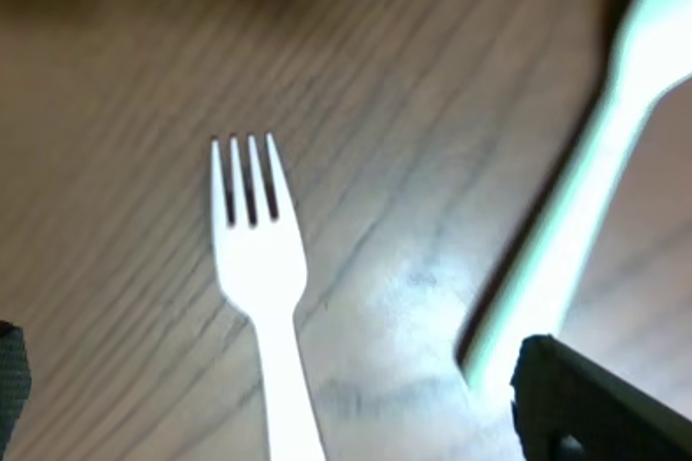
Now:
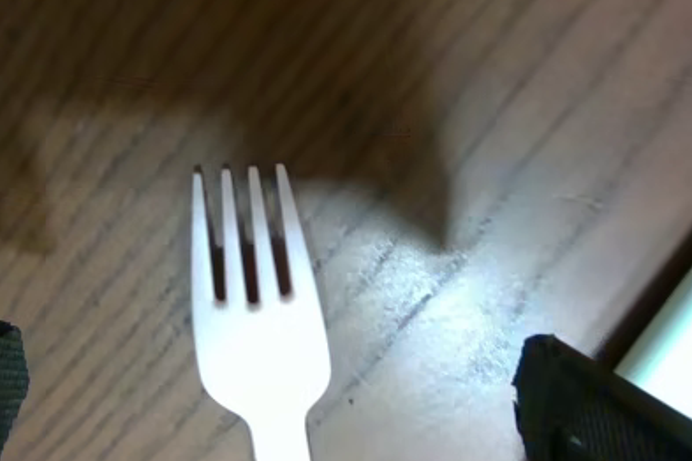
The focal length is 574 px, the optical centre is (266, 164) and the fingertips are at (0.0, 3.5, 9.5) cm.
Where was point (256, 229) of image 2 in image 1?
[254, 177]
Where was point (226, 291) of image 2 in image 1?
[235, 217]
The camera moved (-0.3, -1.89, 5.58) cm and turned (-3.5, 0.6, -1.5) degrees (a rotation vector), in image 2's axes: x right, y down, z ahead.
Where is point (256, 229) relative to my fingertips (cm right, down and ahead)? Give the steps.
Match in image 1: (254, 177)
Lens distortion: small
Without the rotation = (254, 177) rotated by (3.5, -0.6, 1.5) degrees = (248, 142)
Parallax in y = 142 - 229 = -87 px
Pixels from centre = 142 - 164 = -22 px
Depth = (focal length · move down - pixels from centre · move ahead) / parallax = (574 · (-1.89) - (-22) · 5.58) / (-87) = (-1084.86 - (-122.76)) / (-87) = -962.1 / (-87) = 11.1 cm
Right of the camera = (x - centre x) · depth / focal length = (256 - 266) · 11.1 / 574 = -0.2 cm
Down from the camera = (y - centre y) · depth / focal length = (229 - 164) · 11.1 / 574 = 1.3 cm
Offset = (right, down, depth) - fingertips = (-0.2, 1.3, 11.1) - (0.0, 3.5, 9.5) = (-0.2, -2.2, 1.6) cm
If I closed now, would that point be between the fingertips? no
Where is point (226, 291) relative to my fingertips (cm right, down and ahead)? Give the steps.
Match in image 1: (235, 217)
Lens distortion: small
Without the rotation = (235, 217) rotated by (3.5, -0.6, 1.5) degrees = (228, 181)
Parallax in y = 181 - 291 = -110 px
Pixels from centre = 181 - 164 = 17 px
Depth = (focal length · move down - pixels from centre · move ahead) / parallax = (574 · (-1.89) - 17 · 5.58) / (-110) = (-1084.86 - 94.86) / (-110) = -1179.72 / (-110) = 10.7 cm
Right of the camera = (x - centre x) · depth / focal length = (226 - 266) · 10.7 / 574 = -0.7 cm
Down from the camera = (y - centre y) · depth / focal length = (291 - 164) · 10.7 / 574 = 2.4 cm
Offset = (right, down, depth) - fingertips = (-0.7, 2.4, 10.7) - (0.0, 3.5, 9.5) = (-0.7, -1.1, 1.2) cm
If I closed now, would that point be between the fingertips? maybe
